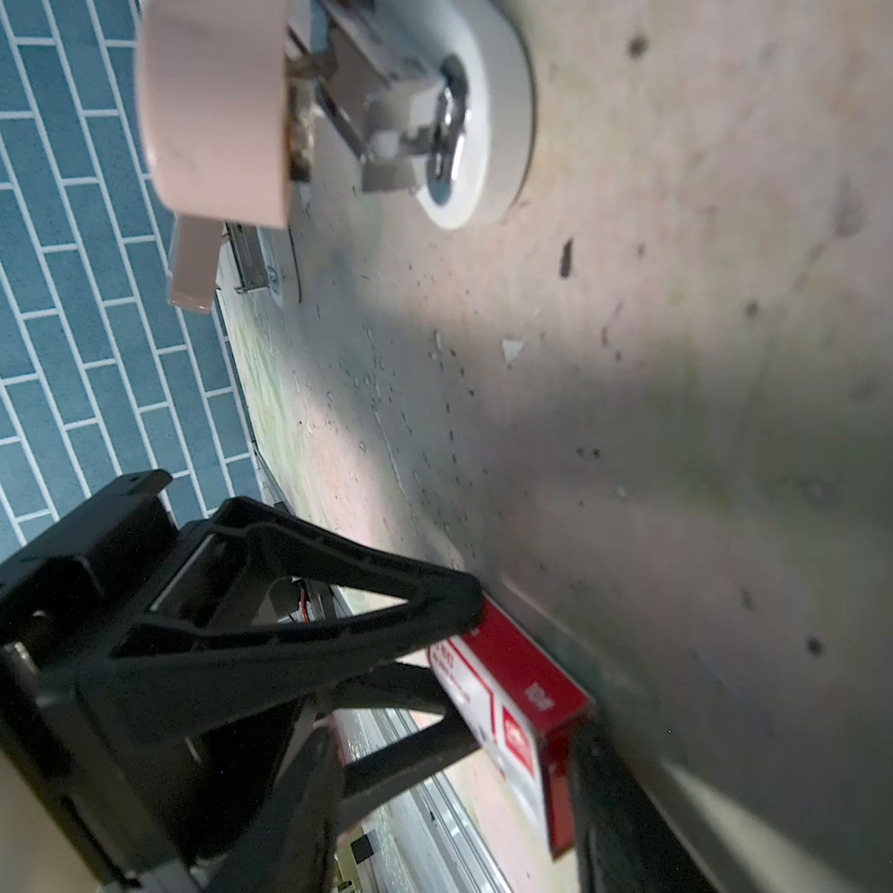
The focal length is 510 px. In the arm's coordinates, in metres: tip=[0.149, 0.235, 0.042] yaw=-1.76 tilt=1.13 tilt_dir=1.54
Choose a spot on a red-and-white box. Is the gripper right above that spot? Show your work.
Red-and-white box: pixel (522, 707)
Going straight down, the gripper lands at: (570, 684)
Gap right in the picture ≈ 0.002 m
Gap up in the picture ≈ 0.005 m, ignoring height (the point only appears below the landing spot because of the viewpoint)
Picture right, in the arm's axes = (cos(yaw), sin(yaw)) = (cos(-1.76), sin(-1.76)) = (-0.188, -0.982)
Picture up, in the arm's axes = (-sin(yaw), cos(yaw)) = (0.982, -0.188)
Move = gap right · picture right + gap up · picture up = 0.002 · (-0.188, -0.982) + 0.005 · (0.982, -0.188) = (0.005, -0.003) m
New position = tip + move = (0.149, 0.235) + (0.005, -0.003) = (0.154, 0.232) m
Distance to move = √(0.005² + (-0.003)²) = 0.006 m
Lined up (within 0.02 m)? 0.006 < 0.02, so yes
